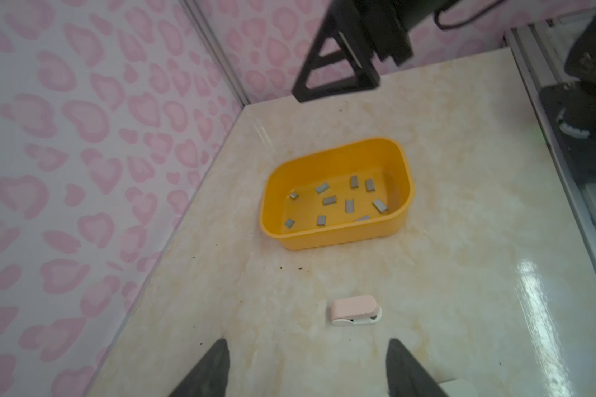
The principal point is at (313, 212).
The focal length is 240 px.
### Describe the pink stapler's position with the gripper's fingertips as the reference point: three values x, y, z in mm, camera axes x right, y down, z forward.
68, 69, 225

